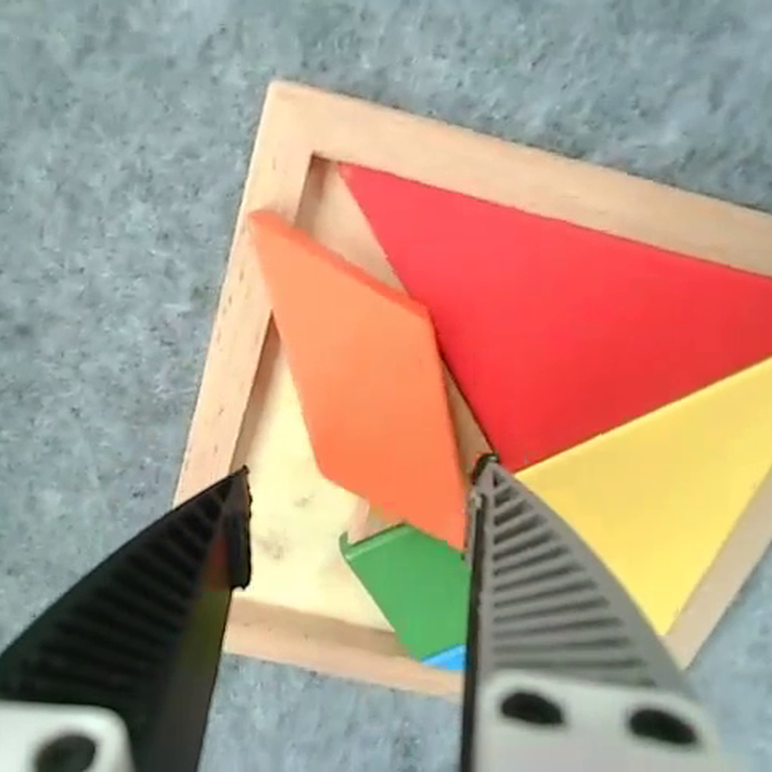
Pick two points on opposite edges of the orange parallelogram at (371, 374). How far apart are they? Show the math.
Real span ≈ 2.6 cm
Edges: (298, 396), (439, 355)
Span in pixels = √((439 - 298)² + (396 - 355)²) = 147 px
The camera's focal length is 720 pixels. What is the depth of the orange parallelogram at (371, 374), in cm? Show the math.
Depth = focal length × real span / span in pixels = 720 × 2.6 / 147 = 12.7 cm
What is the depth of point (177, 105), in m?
0.125
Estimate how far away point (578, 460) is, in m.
0.139
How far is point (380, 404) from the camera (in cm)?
12.7
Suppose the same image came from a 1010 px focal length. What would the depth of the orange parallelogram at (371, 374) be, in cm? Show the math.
Depth = focal length × real span / span in pixels = 1010 × 2.6 / 147 = 17.9 cm
